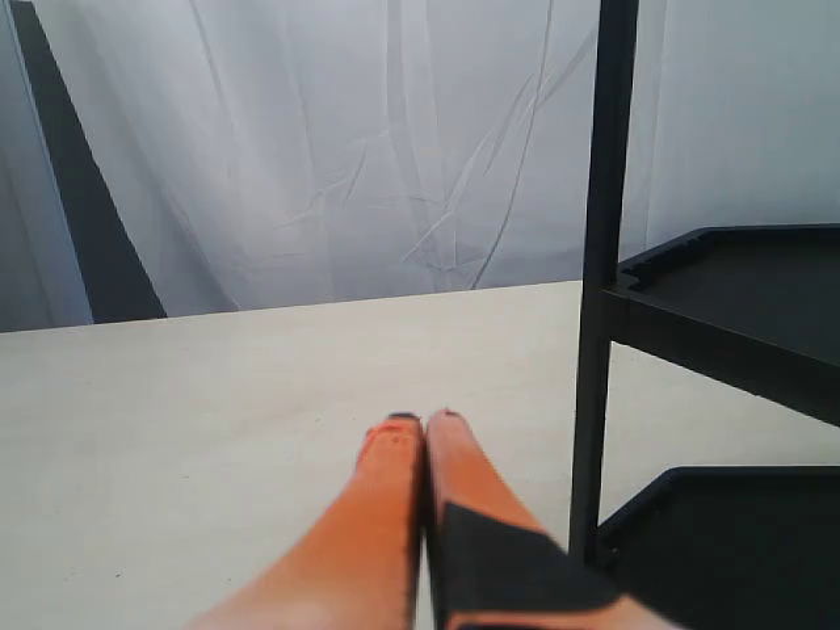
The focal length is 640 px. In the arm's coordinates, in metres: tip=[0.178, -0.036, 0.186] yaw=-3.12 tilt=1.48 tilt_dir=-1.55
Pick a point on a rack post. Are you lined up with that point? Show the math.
Rack post: pixel (603, 281)
Spot straight below the gripper: below the picture
Offset right in the picture ≈ 0.078 m
Offset up in the picture ≈ 0.159 m
Picture right, in the arm's axes = (cos(yaw), sin(yaw)) = (cos(-3.12), sin(-3.12)) = (-1.000, -0.022)
Picture up, in the arm's axes = (-sin(yaw), cos(yaw)) = (0.022, -1.000)
Move = offset right · picture right + offset up · picture up = 0.078 · (-1.000, -0.022) + 0.159 · (0.022, -1.000) = (-0.075, -0.161) m
Goal = tip + move = (0.178, -0.036) + (-0.075, -0.161) = (0.103, -0.197) m
Length of the move = √((-0.075)² + (-0.161)²) = 0.178 m
Lined up (within 0.02 m)? 0.178 ≥ 0.02, so no
